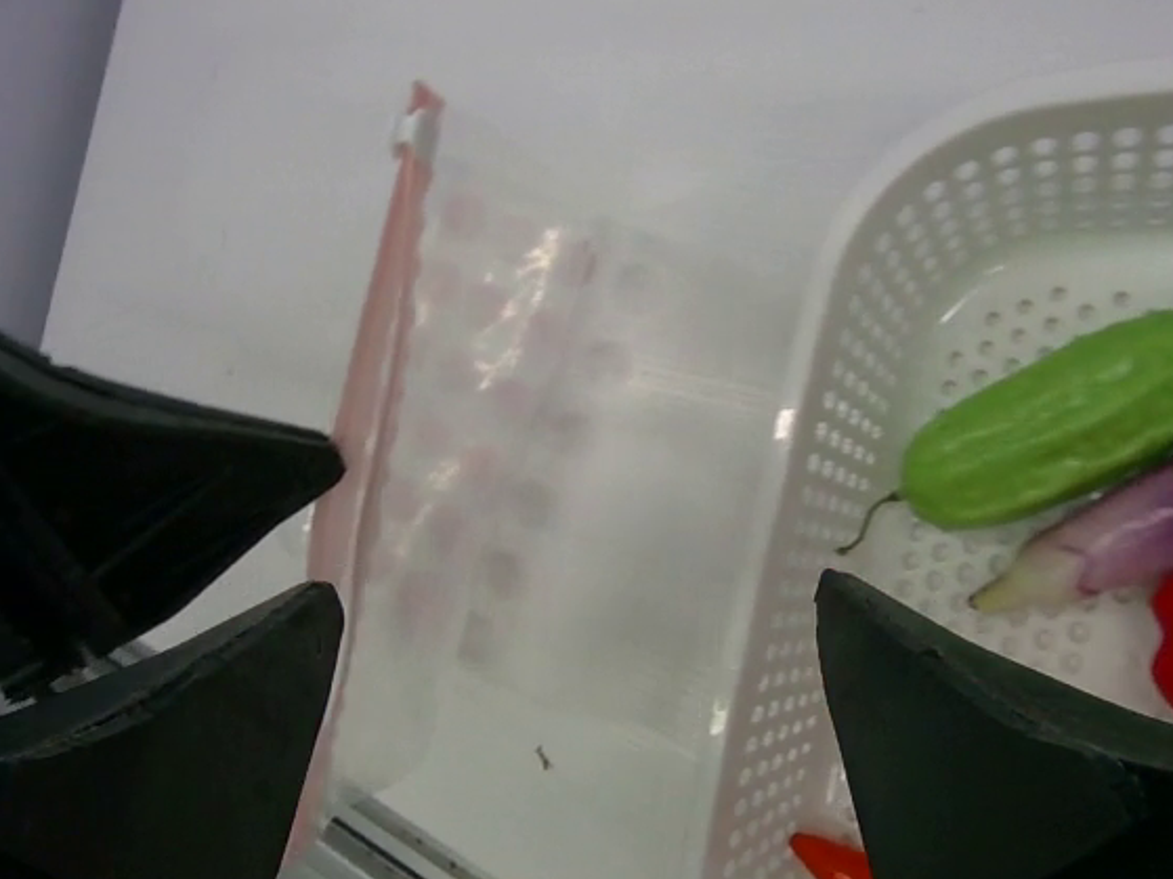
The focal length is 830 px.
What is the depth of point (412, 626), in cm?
46.4
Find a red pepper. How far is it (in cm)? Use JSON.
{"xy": [840, 869], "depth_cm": 31.9}
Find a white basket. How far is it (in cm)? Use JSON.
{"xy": [1083, 200], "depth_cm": 28.8}
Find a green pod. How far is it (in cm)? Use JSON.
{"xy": [1125, 393], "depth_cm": 26.2}
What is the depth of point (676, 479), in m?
0.394
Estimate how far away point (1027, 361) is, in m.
0.320
